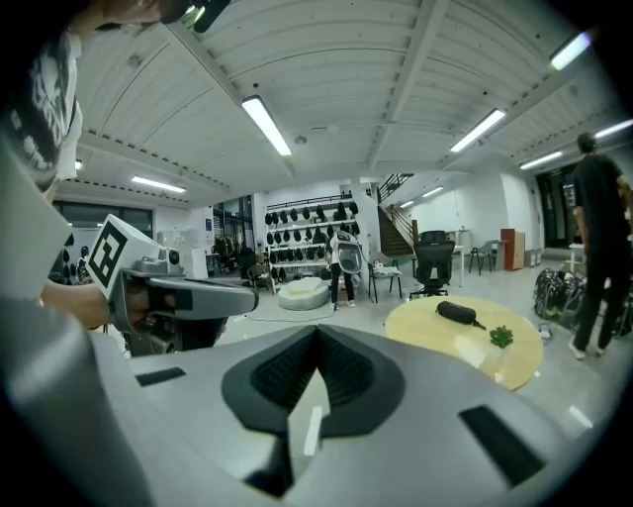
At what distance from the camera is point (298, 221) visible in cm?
307.2

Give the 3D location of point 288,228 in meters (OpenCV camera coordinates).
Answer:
(-0.555, -0.438, 3.031)

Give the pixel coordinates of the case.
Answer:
(458, 314)

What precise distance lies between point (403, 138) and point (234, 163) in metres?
3.37

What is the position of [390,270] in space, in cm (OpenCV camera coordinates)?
(121.5, 34.7, 226.1)

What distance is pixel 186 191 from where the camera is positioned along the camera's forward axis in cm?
322.4

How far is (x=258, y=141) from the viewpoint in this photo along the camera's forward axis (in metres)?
2.12

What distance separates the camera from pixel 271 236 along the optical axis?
306.2 cm

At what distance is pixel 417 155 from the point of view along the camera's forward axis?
2758 millimetres

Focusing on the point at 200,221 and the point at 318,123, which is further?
the point at 200,221

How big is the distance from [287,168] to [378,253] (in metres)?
2.60

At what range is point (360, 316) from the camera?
190.9 centimetres

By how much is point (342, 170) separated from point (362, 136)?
1136mm

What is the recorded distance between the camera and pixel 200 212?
15.104 ft

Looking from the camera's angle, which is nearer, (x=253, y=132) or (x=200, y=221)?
(x=253, y=132)

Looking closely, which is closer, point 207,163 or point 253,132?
point 253,132

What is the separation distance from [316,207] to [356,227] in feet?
2.88

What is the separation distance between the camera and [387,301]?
7.264 ft
